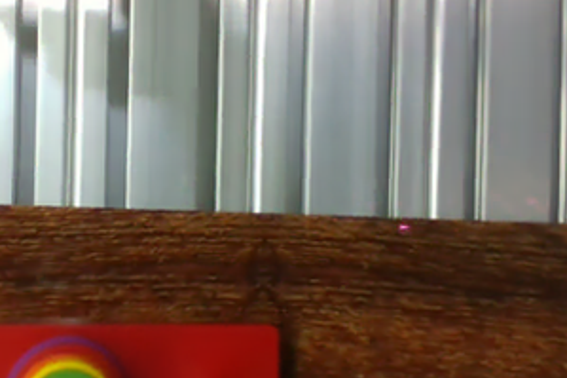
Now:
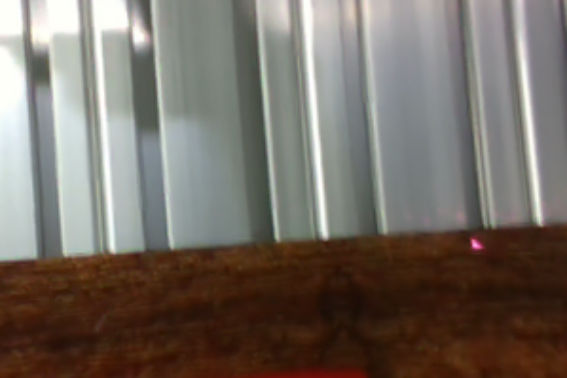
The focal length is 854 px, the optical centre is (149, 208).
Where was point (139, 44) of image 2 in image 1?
[117, 29]
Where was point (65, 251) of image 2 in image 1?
[36, 200]
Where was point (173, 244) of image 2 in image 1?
[129, 202]
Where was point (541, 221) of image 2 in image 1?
[435, 211]
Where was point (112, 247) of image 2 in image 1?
[77, 200]
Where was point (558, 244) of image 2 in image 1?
[446, 237]
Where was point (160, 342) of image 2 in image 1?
[109, 287]
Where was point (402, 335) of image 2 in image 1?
[311, 300]
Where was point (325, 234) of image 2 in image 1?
[257, 204]
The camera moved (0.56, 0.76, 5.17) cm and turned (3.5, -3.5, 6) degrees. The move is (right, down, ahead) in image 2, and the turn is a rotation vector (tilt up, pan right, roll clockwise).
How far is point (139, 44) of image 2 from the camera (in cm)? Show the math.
Match in image 1: (117, 29)
Lens distortion: small
Corrected for the turn = (117, 29) rotated by (-3.5, 3.5, -6) degrees = (154, 84)
Disparity in y = 84 - 44 = 40 px
Pixels from centre = 84 - 208 = -124 px
Depth = (focal length * move down - pixels from centre * move ahead) / disparity = (854 * 0.76 - (-124) * 5.17) / 40 = (649.04 - (-641.08)) / 40 = 1290.12 / 40 = 32.3 cm
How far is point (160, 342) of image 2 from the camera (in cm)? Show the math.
Match in image 1: (109, 287)
Lens distortion: small
Corrected for the turn = (109, 287) rotated by (-3.5, 3.5, -6) degrees = (172, 341)
Disparity in x = 172 - 160 = 12 px
Pixels from centre = 172 - 149 = 23 px
Depth = (focal length * move right - pixels from centre * move ahead) / disparity = (854 * 0.56 - 23 * 5.17) / 12 = (478.24 - 118.91) / 12 = 359.33 / 12 = 29.9 cm
